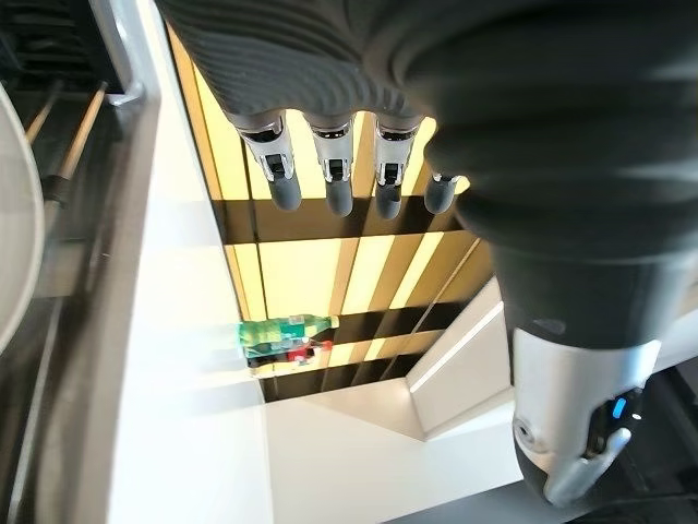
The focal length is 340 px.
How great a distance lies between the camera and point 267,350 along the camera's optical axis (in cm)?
77.9

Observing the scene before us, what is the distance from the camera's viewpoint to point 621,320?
0.215 ft

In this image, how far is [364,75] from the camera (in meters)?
0.076

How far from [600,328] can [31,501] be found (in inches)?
6.46

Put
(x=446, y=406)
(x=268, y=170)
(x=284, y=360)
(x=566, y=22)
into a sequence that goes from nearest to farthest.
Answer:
(x=566, y=22), (x=268, y=170), (x=284, y=360), (x=446, y=406)

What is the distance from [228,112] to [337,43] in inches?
1.82

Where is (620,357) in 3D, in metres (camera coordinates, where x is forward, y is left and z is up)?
(0.072, -0.055, -0.016)

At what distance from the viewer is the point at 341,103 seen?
8.6cm

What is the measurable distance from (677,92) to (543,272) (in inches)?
1.27

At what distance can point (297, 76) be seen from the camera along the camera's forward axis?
7.8 cm

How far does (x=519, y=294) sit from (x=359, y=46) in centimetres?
5.8

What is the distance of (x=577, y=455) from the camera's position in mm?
95

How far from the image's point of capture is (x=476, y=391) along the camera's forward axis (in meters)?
1.022

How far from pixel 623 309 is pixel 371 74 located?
6.6 centimetres

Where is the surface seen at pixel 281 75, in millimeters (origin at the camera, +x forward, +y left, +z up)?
(78, 17, 47)

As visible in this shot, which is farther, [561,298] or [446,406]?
[446,406]

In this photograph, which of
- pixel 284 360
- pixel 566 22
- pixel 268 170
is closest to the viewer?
pixel 566 22

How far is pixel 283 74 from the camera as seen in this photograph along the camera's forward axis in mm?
77

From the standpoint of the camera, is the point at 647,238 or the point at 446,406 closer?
the point at 647,238

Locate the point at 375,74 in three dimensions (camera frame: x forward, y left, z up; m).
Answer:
(0.067, -0.004, 0.040)

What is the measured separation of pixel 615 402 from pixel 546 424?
0.063ft

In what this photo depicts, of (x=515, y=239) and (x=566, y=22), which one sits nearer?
(x=566, y=22)

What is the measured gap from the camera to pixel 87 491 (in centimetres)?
11.0
